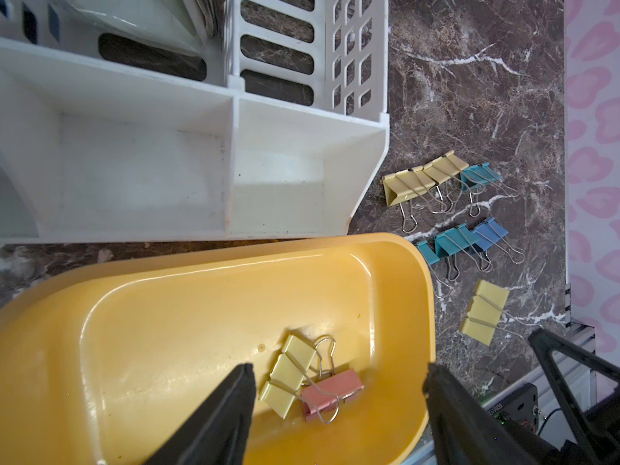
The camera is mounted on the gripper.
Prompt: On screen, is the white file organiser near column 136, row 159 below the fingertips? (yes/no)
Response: No

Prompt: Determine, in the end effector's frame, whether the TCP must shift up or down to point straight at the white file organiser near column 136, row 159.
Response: Up

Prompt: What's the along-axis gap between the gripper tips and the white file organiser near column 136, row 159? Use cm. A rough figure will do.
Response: 9 cm

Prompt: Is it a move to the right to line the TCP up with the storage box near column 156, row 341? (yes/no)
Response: No

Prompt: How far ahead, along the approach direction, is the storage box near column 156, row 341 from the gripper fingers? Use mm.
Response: 61 mm

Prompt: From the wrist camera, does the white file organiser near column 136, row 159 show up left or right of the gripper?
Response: Left

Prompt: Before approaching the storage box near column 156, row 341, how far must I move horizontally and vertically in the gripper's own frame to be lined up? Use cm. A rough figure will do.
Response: Left 12 cm, down 5 cm

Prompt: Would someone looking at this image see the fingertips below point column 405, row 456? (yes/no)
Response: No

